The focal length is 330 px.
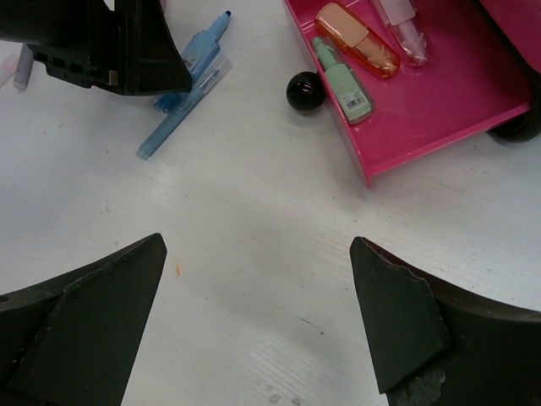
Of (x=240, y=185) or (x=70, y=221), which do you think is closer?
(x=240, y=185)

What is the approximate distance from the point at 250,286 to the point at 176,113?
0.17m

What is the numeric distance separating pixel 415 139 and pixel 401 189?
0.125 feet

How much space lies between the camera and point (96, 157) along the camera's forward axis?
31.1 centimetres

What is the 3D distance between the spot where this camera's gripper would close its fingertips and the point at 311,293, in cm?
10.7

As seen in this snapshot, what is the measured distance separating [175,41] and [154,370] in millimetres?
300

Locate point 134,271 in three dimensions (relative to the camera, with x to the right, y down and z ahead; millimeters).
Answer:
(-49, 23, 119)

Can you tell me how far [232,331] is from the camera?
244 mm

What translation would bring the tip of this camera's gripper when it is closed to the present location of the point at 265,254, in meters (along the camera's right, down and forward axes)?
(0.002, 0.019, 0.105)

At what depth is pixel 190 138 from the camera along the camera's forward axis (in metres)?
0.29

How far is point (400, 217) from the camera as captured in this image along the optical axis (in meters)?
0.24

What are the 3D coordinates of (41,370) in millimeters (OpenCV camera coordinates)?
(-50, 35, 71)

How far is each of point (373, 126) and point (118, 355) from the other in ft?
0.74

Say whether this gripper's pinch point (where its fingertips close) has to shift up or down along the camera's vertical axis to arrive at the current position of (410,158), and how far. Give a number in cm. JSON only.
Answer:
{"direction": "up", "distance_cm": 4.8}

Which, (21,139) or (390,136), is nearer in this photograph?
(390,136)

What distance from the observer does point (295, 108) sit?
0.842ft

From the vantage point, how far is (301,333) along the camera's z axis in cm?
23.4

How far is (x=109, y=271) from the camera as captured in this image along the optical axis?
0.329 ft

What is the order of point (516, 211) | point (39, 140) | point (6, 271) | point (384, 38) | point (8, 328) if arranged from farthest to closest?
point (39, 140) → point (6, 271) → point (384, 38) → point (516, 211) → point (8, 328)

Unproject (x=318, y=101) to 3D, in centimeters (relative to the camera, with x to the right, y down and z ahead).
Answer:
(3.6, -8.0, 24.9)

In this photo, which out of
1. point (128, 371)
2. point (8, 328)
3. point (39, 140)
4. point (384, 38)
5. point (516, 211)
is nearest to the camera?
point (8, 328)

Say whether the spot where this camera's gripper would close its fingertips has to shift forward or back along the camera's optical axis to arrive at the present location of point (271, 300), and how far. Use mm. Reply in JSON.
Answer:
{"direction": "forward", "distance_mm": 95}

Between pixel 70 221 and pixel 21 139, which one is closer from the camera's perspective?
pixel 70 221

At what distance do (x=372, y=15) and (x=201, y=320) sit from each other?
0.28m

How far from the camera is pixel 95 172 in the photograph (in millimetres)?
307

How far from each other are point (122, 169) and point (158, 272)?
0.19 m

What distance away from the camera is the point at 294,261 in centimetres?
24.8
